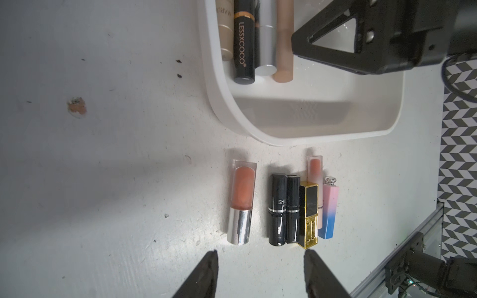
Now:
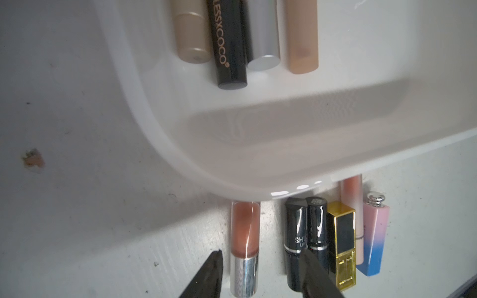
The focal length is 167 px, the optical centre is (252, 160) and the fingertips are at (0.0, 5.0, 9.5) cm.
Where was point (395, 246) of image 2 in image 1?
[342, 223]
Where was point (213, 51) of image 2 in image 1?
[235, 54]
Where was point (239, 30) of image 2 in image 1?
[253, 45]
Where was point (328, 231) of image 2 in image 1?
[300, 199]
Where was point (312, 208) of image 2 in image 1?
[290, 179]
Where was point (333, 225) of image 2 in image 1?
[303, 194]
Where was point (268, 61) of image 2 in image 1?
[268, 69]
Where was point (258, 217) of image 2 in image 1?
[254, 179]
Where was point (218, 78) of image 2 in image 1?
[235, 73]
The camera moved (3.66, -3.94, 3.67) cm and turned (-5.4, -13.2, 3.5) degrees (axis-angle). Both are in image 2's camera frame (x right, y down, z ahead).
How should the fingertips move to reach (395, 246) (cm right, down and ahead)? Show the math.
In image 1: (342, 223)
Lens distortion: small
Corrected for the turn = (342, 223) rotated by (5.4, 13.2, -3.5) degrees = (400, 207)
Parallax in y = 207 - 246 = -39 px
Pixels from centre = 207 - 160 = 47 px
Depth = (focal length · move down - pixels from centre · move ahead) / parallax = (167 · (-3.94) - 47 · 3.67) / (-39) = (-657.98 - 172.49) / (-39) = -830.47 / (-39) = 21.3 cm
Right of the camera ≈ 18.1 cm
Down from the camera ≈ 10.3 cm
From the fingertips = (right, down, depth) - fingertips = (18.1, 10.3, 21.3) - (0.0, 5.0, 9.5) = (18.1, 5.3, 11.8) cm
Between the fingers? no
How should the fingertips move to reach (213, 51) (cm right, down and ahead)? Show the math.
In image 1: (235, 54)
Lens distortion: small
Corrected for the turn = (235, 54) rotated by (5.4, 13.2, -3.5) degrees = (266, 31)
Parallax in x = 266 - 213 = 53 px
Pixels from centre = 266 - 252 = 14 px
Depth = (focal length · move right - pixels from centre · move ahead) / parallax = (167 · 3.66 - 14 · 3.67) / 53 = (611.22 - 51.38) / 53 = 559.84 / 53 = 10.6 cm
Right of the camera ≈ -2.5 cm
Down from the camera ≈ -6.5 cm
From the fingertips = (right, down, depth) - fingertips = (-2.5, -6.5, 10.6) - (0.0, 5.0, 9.5) = (-2.5, -11.5, 1.1) cm
Between the fingers? no
